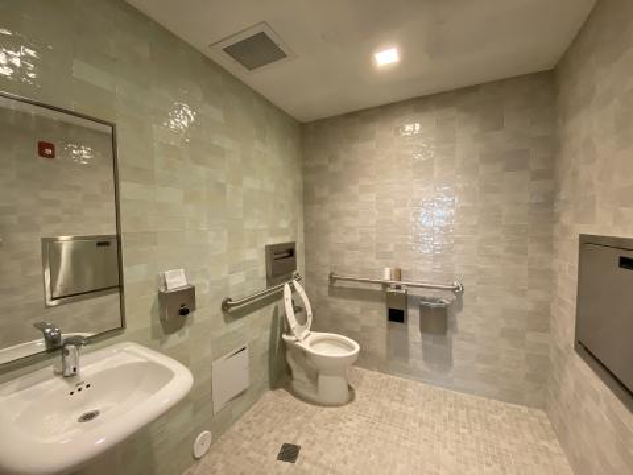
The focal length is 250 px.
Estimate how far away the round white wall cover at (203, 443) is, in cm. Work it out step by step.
Opposite edges: (209, 430), (195, 458)
True size ≈ 19.8 cm
Size in the image = √((209 − 195)² + (458 − 430)²) = 31 px
Depth = focal length × true size / size in the image = 250 × 19.8 / 31 = 159.7 cm
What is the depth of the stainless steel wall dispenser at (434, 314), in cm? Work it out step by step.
Opposite edges: (434, 297), (434, 335)
True size ≈ 31.2 cm
Size in the image = 335 − 297 = 38 px
Depth = focal length × true size / size in the image = 250 × 31.2 / 38 = 205.3 cm
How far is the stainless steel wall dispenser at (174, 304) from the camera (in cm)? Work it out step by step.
Opposite edges: (158, 302), (195, 302)
True size ≈ 20.7 cm
Size in the image = 195 − 158 = 37 px
Depth = focal length × true size / size in the image = 250 × 20.7 / 37 = 139.9 cm
